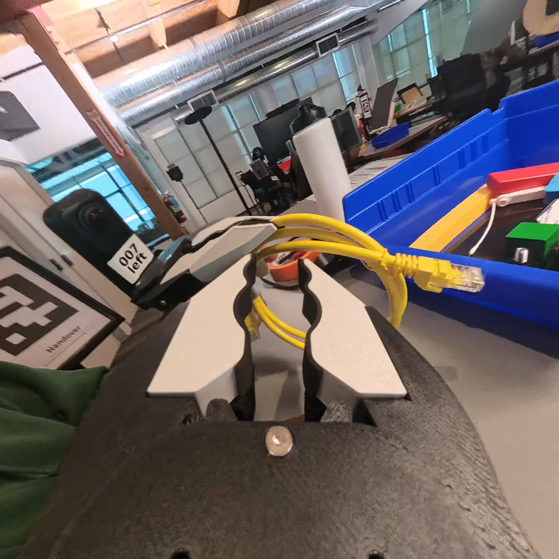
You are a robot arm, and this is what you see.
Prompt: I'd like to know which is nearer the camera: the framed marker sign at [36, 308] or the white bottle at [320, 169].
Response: The white bottle.

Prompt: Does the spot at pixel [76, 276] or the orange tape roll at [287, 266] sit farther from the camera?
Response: The spot at pixel [76, 276].

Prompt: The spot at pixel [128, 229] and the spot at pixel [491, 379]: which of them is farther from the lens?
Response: The spot at pixel [128, 229].

